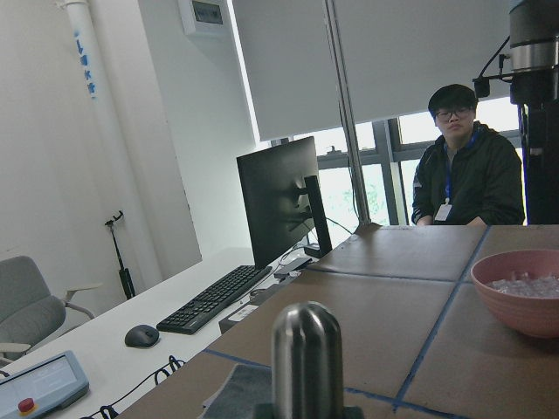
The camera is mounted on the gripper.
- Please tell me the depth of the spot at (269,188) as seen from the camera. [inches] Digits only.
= 47.7
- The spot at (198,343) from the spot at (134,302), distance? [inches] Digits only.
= 17.1
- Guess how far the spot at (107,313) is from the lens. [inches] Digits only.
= 52.6
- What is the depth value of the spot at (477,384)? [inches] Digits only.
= 20.9
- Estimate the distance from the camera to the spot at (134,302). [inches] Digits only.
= 53.5
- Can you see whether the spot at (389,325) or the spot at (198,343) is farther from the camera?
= spot at (198,343)
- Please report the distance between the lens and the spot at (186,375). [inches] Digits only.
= 27.4
